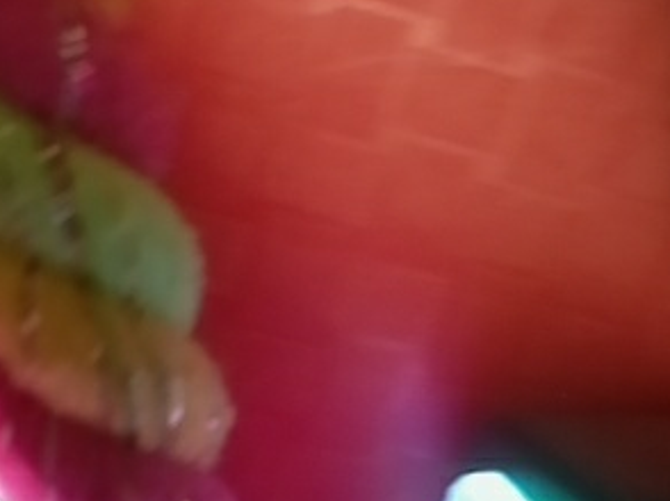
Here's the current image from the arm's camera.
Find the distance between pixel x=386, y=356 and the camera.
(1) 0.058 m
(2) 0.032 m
(1)

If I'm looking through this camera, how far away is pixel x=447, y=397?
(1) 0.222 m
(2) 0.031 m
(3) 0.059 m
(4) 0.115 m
(3)

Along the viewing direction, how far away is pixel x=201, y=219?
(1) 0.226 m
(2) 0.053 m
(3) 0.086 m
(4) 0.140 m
(2)

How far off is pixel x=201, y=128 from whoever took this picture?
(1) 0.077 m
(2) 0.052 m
(2)

